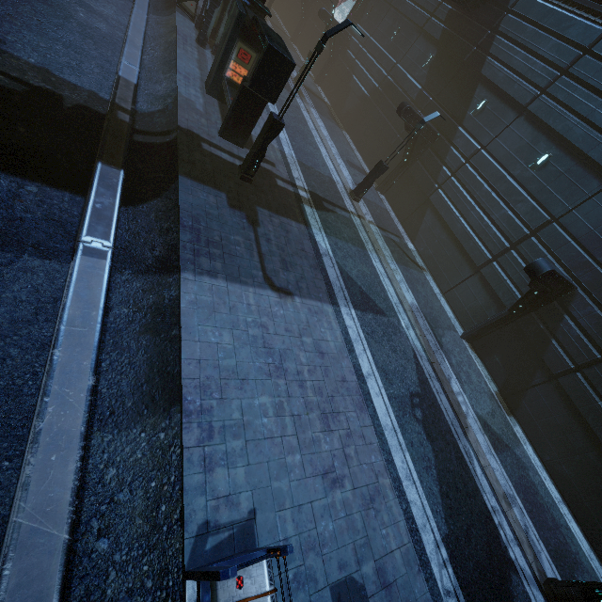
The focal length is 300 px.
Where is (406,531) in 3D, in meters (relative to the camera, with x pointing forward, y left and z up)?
(6.82, -2.40, -5.24)

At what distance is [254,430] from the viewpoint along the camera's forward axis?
6062 mm

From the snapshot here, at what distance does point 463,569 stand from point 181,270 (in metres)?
9.82

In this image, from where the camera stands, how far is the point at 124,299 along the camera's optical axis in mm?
7027

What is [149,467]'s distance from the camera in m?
5.20

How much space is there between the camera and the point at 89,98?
34.7 feet

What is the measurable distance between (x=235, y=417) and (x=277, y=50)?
11.1m

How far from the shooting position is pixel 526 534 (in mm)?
9375

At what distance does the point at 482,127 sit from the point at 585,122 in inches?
190

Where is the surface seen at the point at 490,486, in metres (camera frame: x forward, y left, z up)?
(9.69, -6.10, -5.98)

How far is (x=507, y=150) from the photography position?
626 inches

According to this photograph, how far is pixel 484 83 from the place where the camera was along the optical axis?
17516 millimetres

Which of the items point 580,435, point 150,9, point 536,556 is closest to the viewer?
point 536,556

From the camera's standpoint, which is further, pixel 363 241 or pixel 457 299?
pixel 457 299

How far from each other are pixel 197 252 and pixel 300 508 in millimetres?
6271

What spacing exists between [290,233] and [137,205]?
5.00 meters

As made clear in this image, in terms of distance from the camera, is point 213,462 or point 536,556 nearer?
point 213,462

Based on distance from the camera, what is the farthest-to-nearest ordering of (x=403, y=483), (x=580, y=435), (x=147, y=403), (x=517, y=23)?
1. (x=517, y=23)
2. (x=580, y=435)
3. (x=403, y=483)
4. (x=147, y=403)

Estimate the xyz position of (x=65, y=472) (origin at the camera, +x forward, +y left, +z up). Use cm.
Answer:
(439, 344, -250)

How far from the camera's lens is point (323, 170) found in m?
17.3

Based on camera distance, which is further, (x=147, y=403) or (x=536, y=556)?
(x=536, y=556)

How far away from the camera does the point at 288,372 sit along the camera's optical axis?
7.41 metres

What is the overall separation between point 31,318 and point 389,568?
28.5ft
